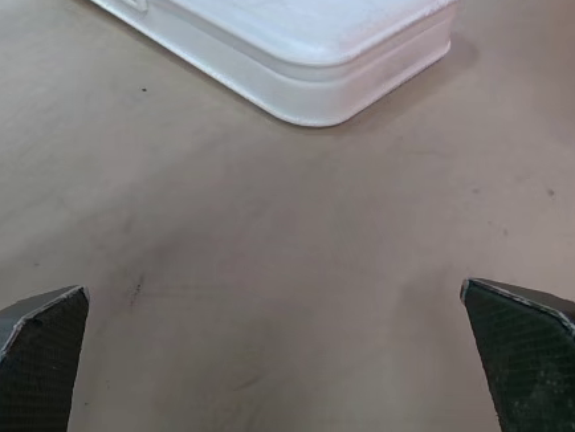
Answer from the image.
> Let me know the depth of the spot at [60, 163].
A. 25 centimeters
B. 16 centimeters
B.
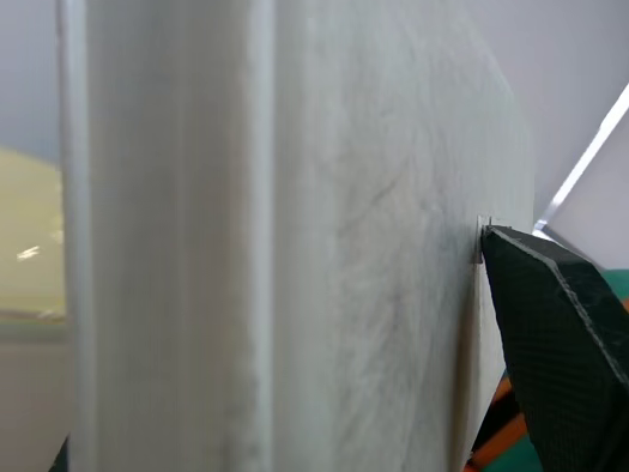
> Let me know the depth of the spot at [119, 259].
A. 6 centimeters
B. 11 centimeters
A.
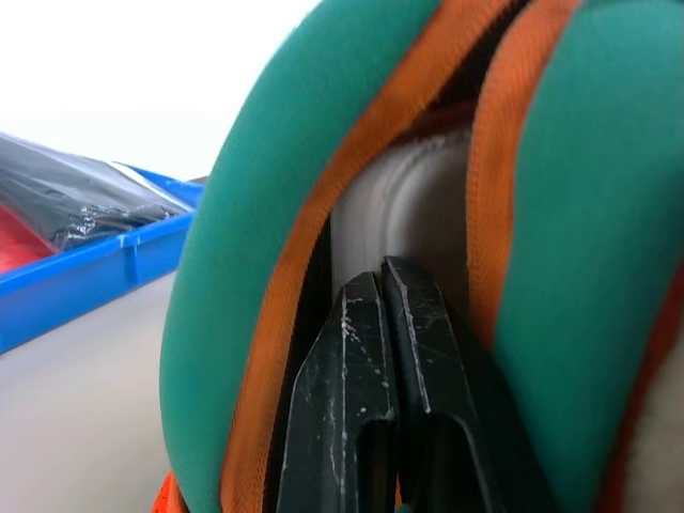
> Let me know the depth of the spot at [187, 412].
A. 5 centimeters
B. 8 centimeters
B.
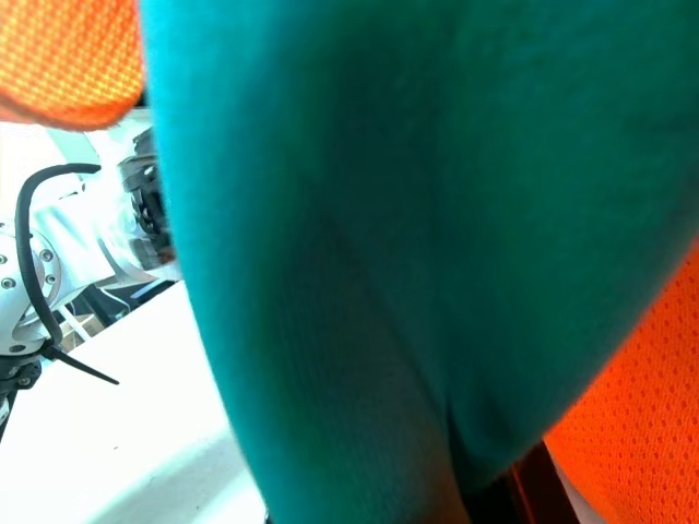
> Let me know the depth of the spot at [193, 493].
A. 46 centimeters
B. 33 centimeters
B.
